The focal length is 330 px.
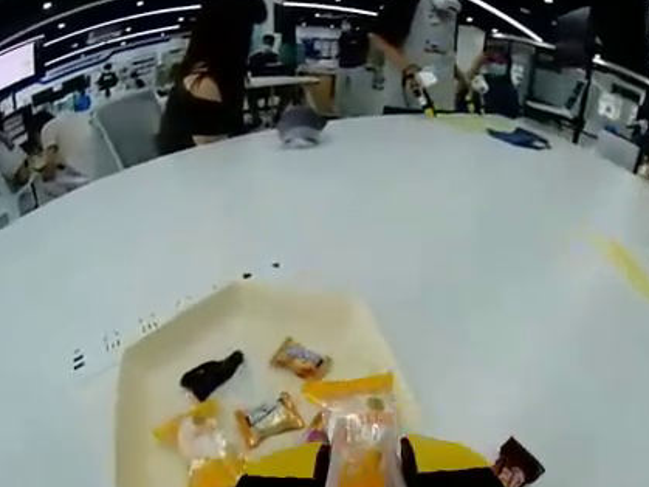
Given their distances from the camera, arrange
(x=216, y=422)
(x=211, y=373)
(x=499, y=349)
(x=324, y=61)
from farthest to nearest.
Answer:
1. (x=324, y=61)
2. (x=499, y=349)
3. (x=211, y=373)
4. (x=216, y=422)

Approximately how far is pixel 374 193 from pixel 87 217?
510 millimetres

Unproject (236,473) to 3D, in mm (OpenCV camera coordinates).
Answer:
(-54, 127, 148)

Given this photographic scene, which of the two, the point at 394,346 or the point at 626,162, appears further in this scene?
the point at 626,162

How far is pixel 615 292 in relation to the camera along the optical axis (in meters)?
0.306

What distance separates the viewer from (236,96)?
839 mm

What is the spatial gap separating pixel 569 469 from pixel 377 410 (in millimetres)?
168

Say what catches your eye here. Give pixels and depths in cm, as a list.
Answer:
- tray (144, 419): 18.0 cm

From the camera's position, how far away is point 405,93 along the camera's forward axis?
1.221 metres

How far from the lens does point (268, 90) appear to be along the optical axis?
3.528 meters

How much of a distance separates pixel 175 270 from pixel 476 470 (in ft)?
1.154

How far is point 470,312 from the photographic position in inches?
11.27

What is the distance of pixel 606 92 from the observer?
3.458 metres

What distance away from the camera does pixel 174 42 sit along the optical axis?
4.543m

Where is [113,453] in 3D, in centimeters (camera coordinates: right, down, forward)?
(-13.3, 11.9, 13.8)

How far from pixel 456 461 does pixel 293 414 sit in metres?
0.141

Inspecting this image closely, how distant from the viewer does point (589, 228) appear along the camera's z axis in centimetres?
45.5

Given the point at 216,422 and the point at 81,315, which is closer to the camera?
the point at 216,422
